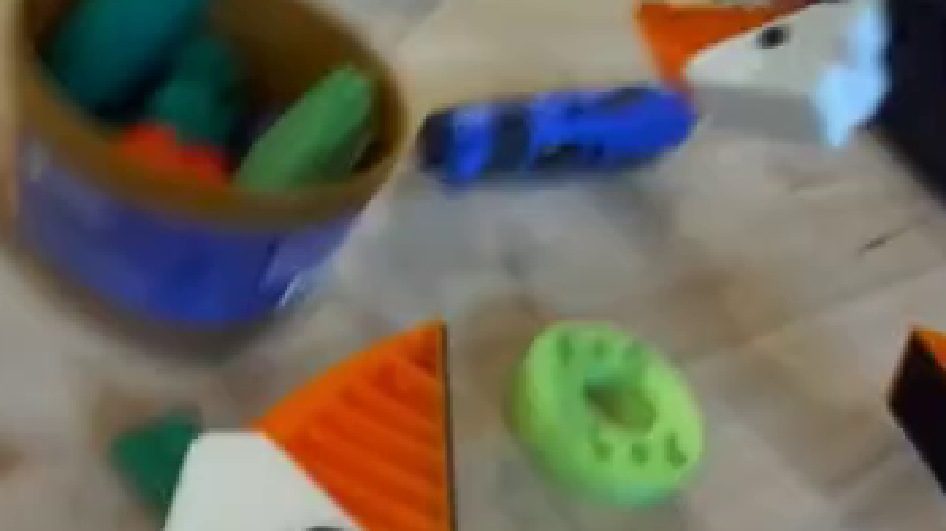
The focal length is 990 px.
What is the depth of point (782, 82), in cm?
33.8
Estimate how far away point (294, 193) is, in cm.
30.5
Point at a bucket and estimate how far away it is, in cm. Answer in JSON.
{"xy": [191, 256], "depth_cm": 31.6}
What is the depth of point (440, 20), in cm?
63.4
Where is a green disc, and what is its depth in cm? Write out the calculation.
Position in the image: (605, 407)
Edge pixels: (518, 371), (697, 461)
Size in the image = √((697 - 518)² + (461 - 371)²) = 200 px
Physical size ≈ 8.6 cm
Depth = focal length × physical size / size in the image = 990 × 8.6 / 200 = 42.6 cm
